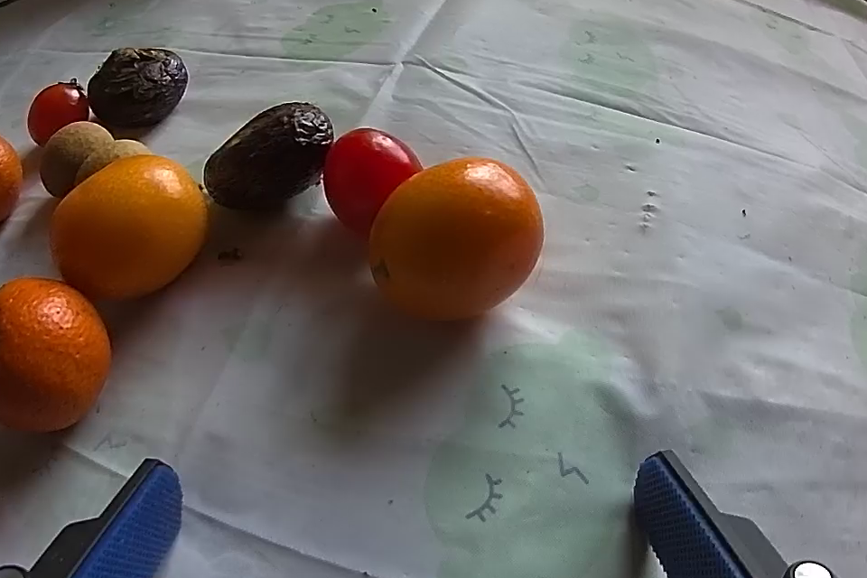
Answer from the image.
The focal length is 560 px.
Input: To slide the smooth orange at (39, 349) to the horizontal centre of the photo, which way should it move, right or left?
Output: right
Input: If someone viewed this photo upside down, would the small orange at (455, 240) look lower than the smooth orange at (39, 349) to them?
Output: yes
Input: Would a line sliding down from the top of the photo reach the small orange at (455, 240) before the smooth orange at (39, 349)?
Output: yes
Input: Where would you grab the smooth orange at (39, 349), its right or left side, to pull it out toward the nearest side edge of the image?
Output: left
